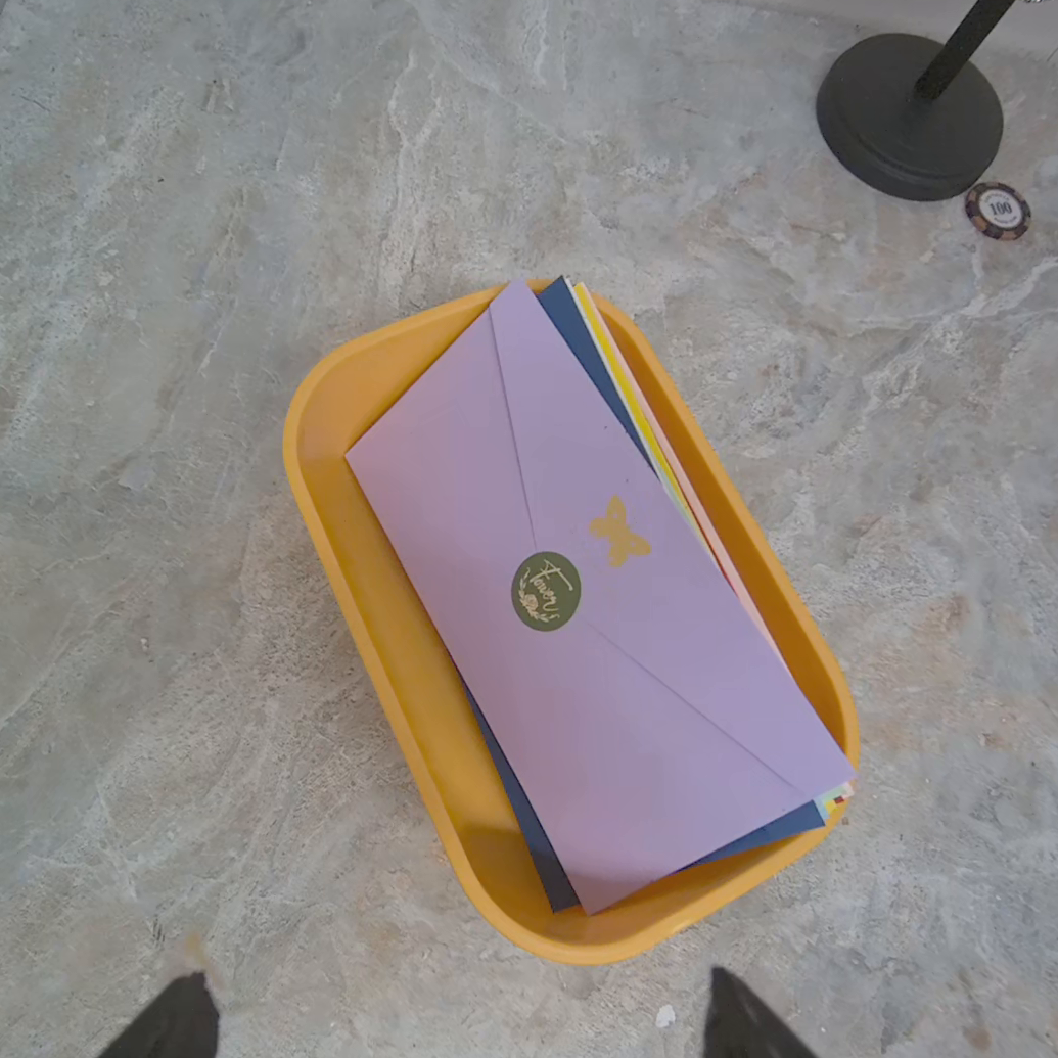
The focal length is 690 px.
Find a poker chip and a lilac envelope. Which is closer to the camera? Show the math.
Poker chip: pixel (996, 209), depth: about 41.5 cm
Lilac envelope: pixel (662, 737), depth: about 25.1 cm
Comparison: 25.1 < 41.5
Closer to the camera: lilac envelope
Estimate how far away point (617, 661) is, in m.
0.26
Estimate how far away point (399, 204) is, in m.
0.38
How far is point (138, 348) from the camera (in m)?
0.34
